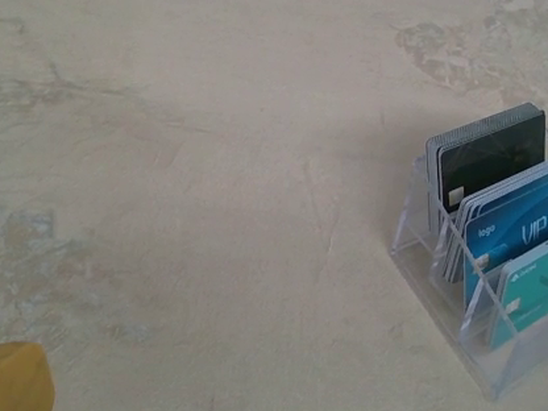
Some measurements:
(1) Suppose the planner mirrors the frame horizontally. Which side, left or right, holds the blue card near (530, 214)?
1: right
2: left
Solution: 2
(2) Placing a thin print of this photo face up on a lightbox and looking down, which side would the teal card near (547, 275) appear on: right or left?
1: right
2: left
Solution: 1
